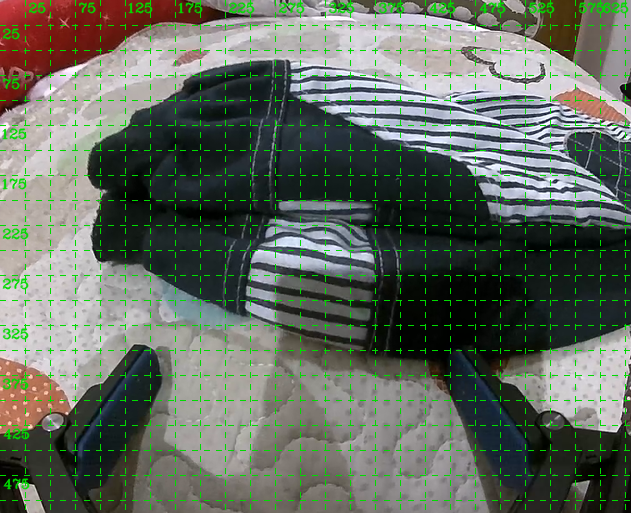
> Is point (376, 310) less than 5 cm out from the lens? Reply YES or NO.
NO
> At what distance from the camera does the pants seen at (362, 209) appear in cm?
11.0 cm
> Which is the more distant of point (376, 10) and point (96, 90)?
Point (376, 10)
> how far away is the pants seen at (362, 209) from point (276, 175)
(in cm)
3.0 cm
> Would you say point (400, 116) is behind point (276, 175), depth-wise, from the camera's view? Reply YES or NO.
YES
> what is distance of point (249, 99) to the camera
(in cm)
12.6 cm
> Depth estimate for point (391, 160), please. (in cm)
10.7 cm
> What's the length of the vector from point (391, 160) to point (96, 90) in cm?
37.7 cm
